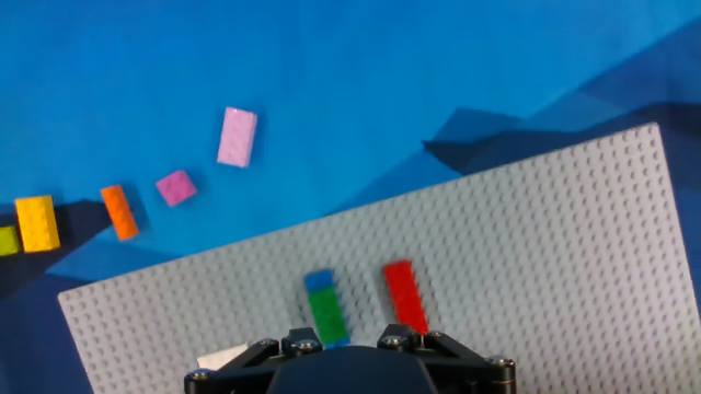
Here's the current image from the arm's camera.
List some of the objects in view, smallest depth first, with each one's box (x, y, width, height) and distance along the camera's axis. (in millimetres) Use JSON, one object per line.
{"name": "light pink lego brick", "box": [217, 107, 40, 60], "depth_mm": 291}
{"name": "light pink lego brick", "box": [157, 170, 40, 37], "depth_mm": 295}
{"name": "yellow lego brick", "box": [15, 196, 45, 57], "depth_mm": 295}
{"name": "yellow lego brick", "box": [0, 225, 20, 31], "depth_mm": 297}
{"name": "green lego brick", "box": [309, 288, 39, 57], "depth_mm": 298}
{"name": "blue lego brick", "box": [303, 269, 31, 24], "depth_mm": 304}
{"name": "red lego brick", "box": [383, 260, 45, 74], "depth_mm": 304}
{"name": "gray lego baseplate", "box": [59, 124, 642, 270], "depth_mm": 313}
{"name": "white lego brick", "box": [197, 344, 52, 27], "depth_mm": 316}

